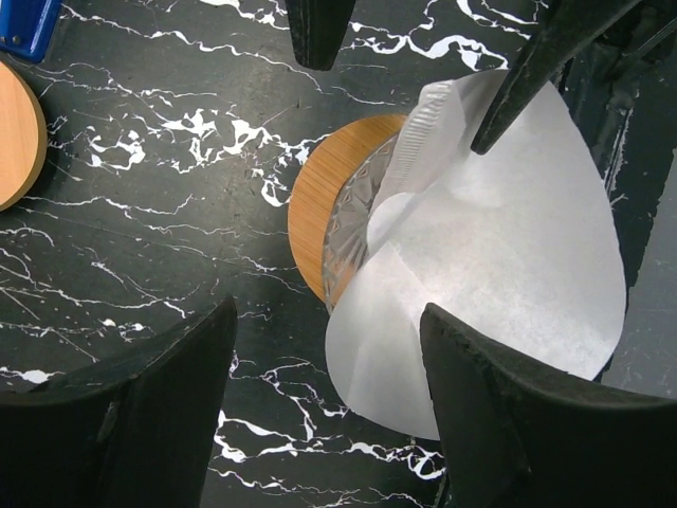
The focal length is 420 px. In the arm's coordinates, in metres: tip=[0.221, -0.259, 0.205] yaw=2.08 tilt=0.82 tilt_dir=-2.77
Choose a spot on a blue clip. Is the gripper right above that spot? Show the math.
Blue clip: pixel (26, 20)
Spot straight below the gripper: (325, 309)
Error right in the picture ≈ -0.185 m
Error up in the picture ≈ 0.171 m
Picture right, in the arm's axes = (cos(yaw), sin(yaw)) = (cos(2.08), sin(2.08)) = (-0.487, 0.873)
Picture up, in the arm's axes = (-sin(yaw), cos(yaw)) = (-0.873, -0.487)
Move = error right × picture right + error up × picture up = -0.185 × (-0.487, 0.873) + 0.171 × (-0.873, -0.487) = (-0.059, -0.245) m
Goal = tip + move = (0.221, -0.259) + (-0.059, -0.245) = (0.162, -0.504) m
Distance to move = √((-0.059)² + (-0.245)²) = 0.252 m
Lined up (within 0.02 m)? 0.252 ≥ 0.02, so no
